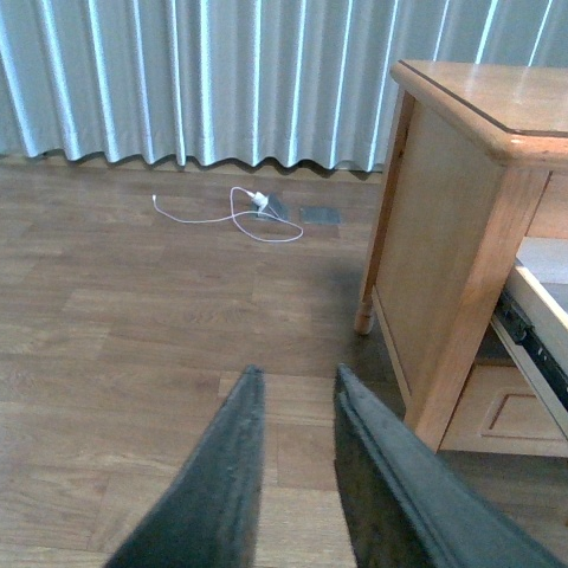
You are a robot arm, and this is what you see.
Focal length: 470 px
I need to center on the table leg located at (459, 321). Shift left or right?
Hmm, right.

Range to the table leg located at (459, 321), in cm? A rough figure will do.
I'd estimate 48 centimetres.

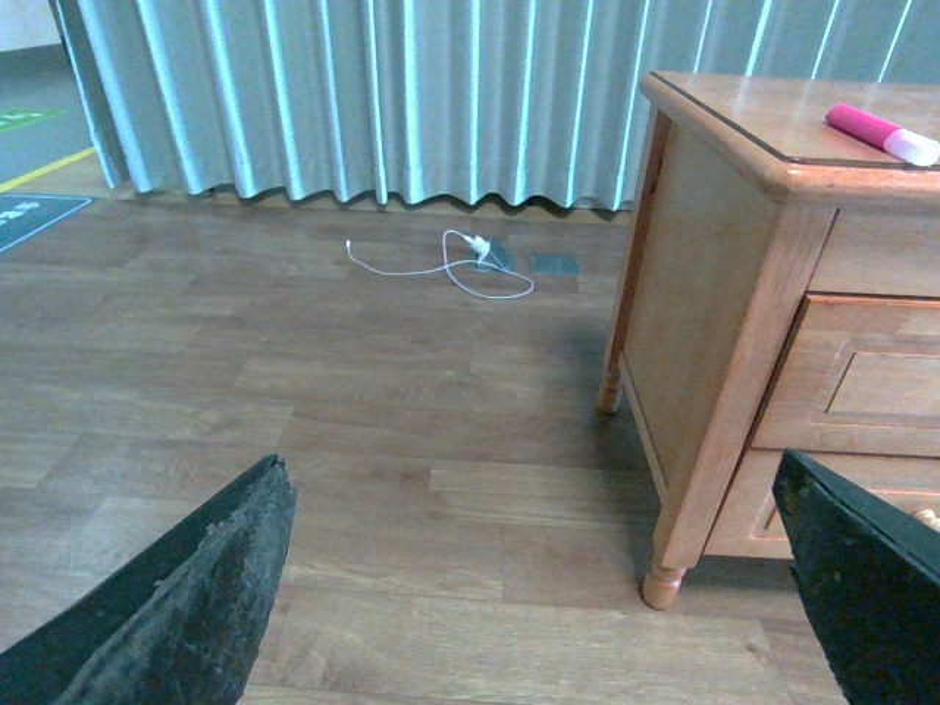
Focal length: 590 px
I need to center on the marker located at (879, 134). Shift left or right?
Hmm, right.

Range to the marker located at (879, 134), in cm? A rough figure will do.
I'd estimate 40 centimetres.

